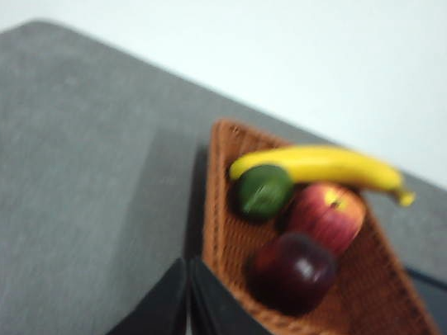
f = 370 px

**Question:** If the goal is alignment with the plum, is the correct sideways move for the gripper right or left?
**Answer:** right

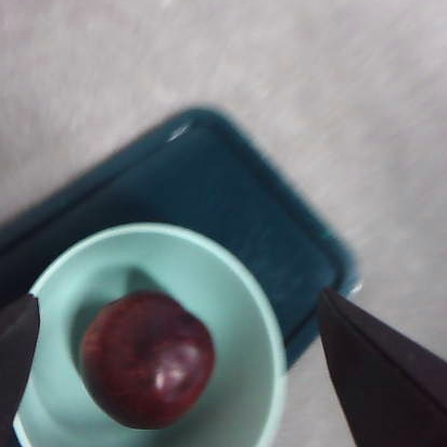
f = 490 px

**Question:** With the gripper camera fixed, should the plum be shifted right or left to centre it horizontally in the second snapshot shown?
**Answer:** right

